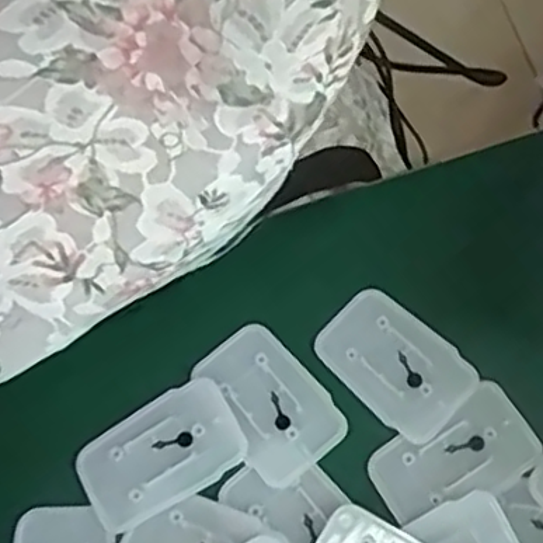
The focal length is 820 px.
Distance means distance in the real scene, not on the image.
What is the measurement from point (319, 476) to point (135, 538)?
0.082m

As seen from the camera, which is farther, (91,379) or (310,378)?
(91,379)

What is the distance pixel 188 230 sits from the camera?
0.250 metres

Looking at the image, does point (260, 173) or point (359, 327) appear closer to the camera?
point (260, 173)

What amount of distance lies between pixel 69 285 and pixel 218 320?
0.165m

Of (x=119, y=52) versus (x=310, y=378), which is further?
(x=310, y=378)

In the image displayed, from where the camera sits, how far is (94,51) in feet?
0.713

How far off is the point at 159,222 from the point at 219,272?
171mm

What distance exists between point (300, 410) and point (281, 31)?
0.652 ft

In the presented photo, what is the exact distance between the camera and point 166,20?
0.217 m

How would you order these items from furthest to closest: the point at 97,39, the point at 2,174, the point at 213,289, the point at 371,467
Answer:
the point at 213,289 > the point at 371,467 > the point at 2,174 > the point at 97,39

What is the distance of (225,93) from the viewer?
0.728 feet

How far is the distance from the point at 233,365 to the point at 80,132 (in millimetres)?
167

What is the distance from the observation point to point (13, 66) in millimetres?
217

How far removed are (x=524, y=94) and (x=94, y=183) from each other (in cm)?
107.6

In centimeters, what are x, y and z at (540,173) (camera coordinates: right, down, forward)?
(12.3, -4.5, 36.4)

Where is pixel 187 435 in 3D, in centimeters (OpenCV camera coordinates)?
(-3.6, 7.2, 36.6)

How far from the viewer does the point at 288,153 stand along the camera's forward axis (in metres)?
0.241

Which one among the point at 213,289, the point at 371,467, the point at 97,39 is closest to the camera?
the point at 97,39

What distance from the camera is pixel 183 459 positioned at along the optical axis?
0.362 meters

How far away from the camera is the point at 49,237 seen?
0.838 ft

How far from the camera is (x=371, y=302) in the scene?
380mm

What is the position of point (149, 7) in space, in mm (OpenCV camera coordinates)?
(-30, -67, 215)
